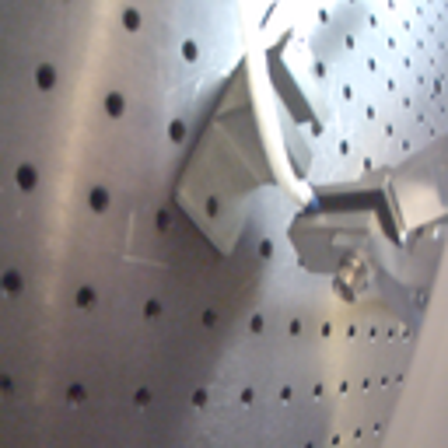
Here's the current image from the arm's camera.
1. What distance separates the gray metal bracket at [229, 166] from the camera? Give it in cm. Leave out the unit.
13.6
